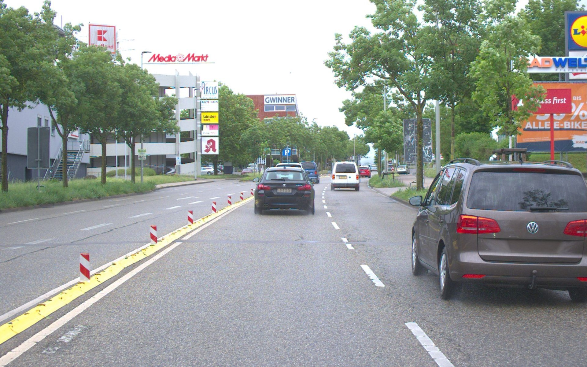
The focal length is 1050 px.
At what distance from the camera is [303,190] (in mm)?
30570

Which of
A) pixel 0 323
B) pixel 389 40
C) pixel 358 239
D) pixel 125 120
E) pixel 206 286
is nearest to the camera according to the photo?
pixel 0 323

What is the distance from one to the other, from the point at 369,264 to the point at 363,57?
1162 inches

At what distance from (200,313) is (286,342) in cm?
192

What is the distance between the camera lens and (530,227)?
35.3 feet

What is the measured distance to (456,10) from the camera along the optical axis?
3493 centimetres

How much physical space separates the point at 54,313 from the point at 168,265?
5140 millimetres

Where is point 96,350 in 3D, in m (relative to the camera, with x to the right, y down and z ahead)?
(-1.61, 1.39, 8.63)

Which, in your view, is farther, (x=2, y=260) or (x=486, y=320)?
(x=2, y=260)

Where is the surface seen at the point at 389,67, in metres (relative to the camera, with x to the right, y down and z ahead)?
(4.18, -4.76, 44.61)

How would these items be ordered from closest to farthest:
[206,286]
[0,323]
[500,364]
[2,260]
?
[500,364]
[0,323]
[206,286]
[2,260]

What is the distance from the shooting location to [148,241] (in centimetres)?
2024

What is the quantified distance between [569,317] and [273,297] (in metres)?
3.26

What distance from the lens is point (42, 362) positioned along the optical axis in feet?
26.0

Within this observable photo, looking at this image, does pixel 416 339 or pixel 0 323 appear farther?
pixel 0 323

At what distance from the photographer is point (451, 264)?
11.7 metres

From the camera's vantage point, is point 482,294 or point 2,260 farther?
point 2,260

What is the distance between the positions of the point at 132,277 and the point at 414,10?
31.9 meters

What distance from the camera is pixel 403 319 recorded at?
34.3 feet

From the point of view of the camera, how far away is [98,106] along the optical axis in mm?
58586

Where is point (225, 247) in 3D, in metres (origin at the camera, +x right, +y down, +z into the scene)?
(-1.18, 1.21, 18.70)

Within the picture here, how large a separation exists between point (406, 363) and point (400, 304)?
3.55 meters

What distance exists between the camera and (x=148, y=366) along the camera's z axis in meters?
7.86
